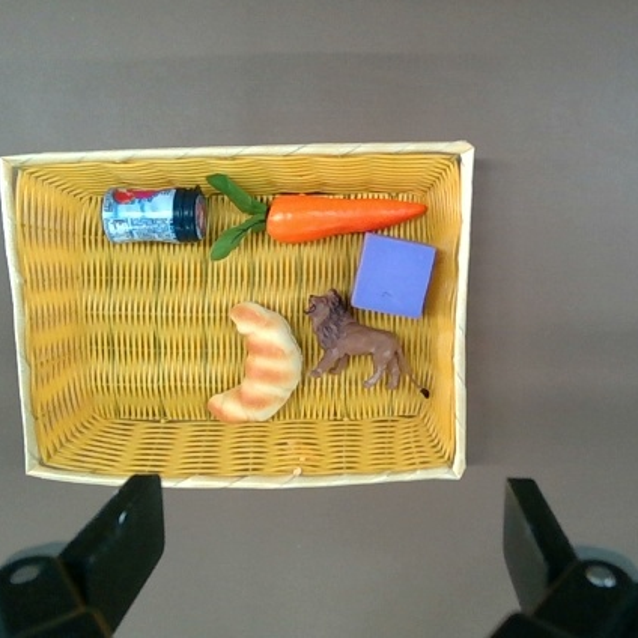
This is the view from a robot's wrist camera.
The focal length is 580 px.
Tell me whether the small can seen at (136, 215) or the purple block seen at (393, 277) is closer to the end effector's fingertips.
the purple block
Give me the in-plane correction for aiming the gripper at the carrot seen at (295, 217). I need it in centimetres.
left: 5.8 cm; up: 7.3 cm
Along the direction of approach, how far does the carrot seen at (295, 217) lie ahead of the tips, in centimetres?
35.6 cm
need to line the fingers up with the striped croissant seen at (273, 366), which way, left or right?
left
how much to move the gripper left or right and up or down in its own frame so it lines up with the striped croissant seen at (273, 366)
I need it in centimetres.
left: 8.0 cm; down: 6.0 cm
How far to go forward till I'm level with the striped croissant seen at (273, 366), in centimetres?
35.6 cm
